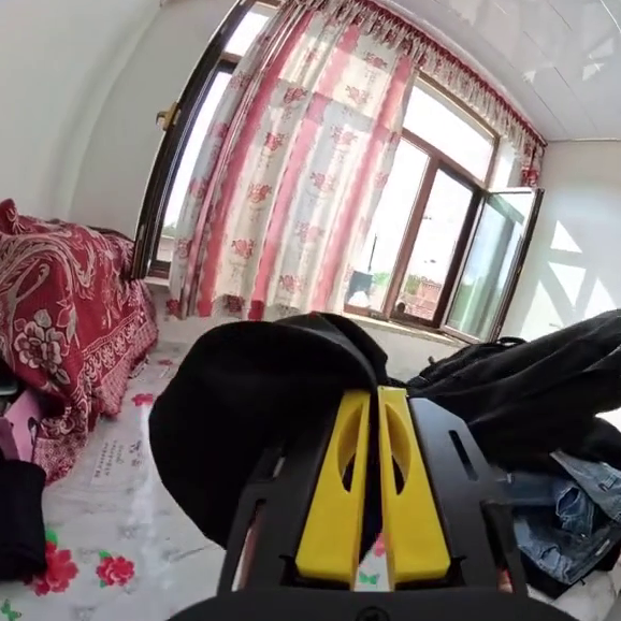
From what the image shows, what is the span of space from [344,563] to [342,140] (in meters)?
2.11

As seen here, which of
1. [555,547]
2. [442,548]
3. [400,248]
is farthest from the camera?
[400,248]

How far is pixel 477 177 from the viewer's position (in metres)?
2.57

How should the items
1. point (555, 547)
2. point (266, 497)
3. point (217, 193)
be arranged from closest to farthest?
point (266, 497), point (555, 547), point (217, 193)

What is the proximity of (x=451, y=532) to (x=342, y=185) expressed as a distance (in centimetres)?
202.6

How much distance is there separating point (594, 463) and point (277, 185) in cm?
199.3

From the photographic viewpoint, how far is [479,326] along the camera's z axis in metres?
2.69

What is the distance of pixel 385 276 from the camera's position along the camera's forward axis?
2515 millimetres

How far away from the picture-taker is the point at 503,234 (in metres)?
2.75

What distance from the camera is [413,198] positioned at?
96.14 inches

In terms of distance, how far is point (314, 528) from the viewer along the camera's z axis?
5.9 centimetres

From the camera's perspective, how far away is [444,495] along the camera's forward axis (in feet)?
0.20

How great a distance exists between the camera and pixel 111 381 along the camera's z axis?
1.05m

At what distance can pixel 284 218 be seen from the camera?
181.7 centimetres

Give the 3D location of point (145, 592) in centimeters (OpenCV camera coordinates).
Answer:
(-36.2, 48.9, 36.9)

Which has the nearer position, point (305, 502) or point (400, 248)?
point (305, 502)

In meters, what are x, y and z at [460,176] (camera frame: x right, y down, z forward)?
(1.299, -1.322, 2.512)

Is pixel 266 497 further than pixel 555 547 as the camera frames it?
No

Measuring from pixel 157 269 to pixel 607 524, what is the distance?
254.4 cm

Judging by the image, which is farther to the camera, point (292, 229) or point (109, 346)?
point (292, 229)

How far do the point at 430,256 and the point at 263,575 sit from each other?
2885 mm

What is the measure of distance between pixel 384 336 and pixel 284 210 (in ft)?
3.85

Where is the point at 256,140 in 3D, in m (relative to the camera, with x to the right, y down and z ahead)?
(-0.339, -0.971, 1.637)
